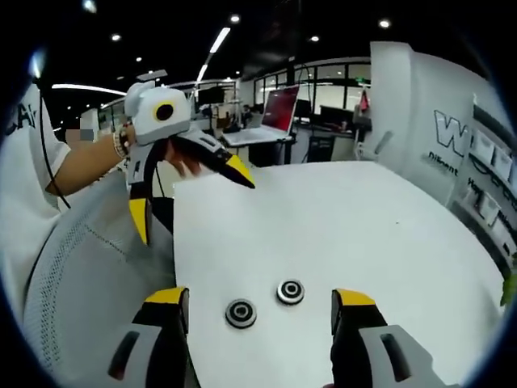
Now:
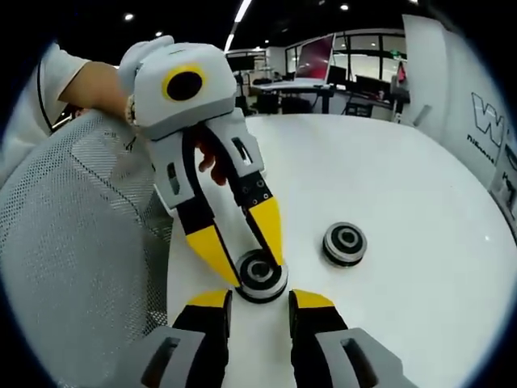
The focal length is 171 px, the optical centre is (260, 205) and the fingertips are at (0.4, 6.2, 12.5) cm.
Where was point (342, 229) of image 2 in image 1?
[288, 282]
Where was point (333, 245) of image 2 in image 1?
[281, 293]
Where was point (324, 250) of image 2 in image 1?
[276, 296]
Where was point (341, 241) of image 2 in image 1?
[286, 291]
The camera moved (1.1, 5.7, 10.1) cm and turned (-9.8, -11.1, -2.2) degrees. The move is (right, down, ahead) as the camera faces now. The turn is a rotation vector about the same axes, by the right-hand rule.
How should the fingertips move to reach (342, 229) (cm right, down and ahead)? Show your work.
In image 1: (288, 282)
Lens distortion: too large to triangulate
Depth by eye ≈ 14.4 cm
Right of the camera ≈ 7.5 cm
Down from the camera ≈ 2.1 cm
From the fingertips = (right, down, depth) - fingertips = (7.5, 2.1, 14.4) - (0.4, 6.2, 12.5) = (7.1, -4.1, 1.9) cm
Between the fingers? no
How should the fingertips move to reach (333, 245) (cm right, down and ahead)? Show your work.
In image 1: (281, 293)
Lens distortion: too large to triangulate
Depth by eye ≈ 13.4 cm
Right of the camera ≈ 6.2 cm
Down from the camera ≈ 3.4 cm
From the fingertips = (right, down, depth) - fingertips = (6.2, 3.4, 13.4) - (0.4, 6.2, 12.5) = (5.8, -2.8, 0.9) cm
Between the fingers? no
